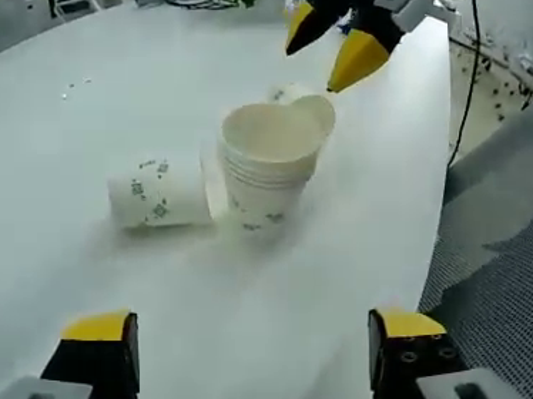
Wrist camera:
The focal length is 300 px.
gripper opening for the white paper cup at <161, 193>	58 mm
depth to the white paper cup at <161, 193>	240 mm
